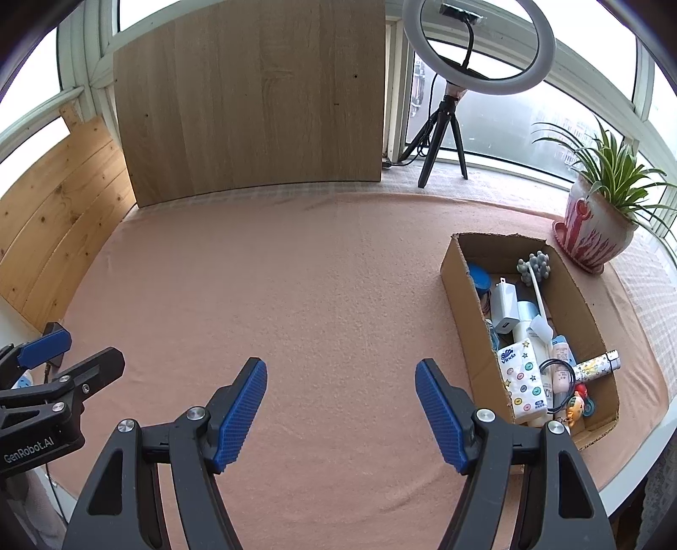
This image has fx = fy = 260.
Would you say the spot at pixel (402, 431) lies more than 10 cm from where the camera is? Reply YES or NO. YES.
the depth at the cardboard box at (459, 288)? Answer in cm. About 25.4 cm.
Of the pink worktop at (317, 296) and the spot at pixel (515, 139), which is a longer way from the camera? The spot at pixel (515, 139).
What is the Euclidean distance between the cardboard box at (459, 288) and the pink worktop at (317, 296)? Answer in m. About 0.157 m.
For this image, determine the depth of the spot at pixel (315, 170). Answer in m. About 0.445 m.
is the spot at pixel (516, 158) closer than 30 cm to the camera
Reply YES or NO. NO.
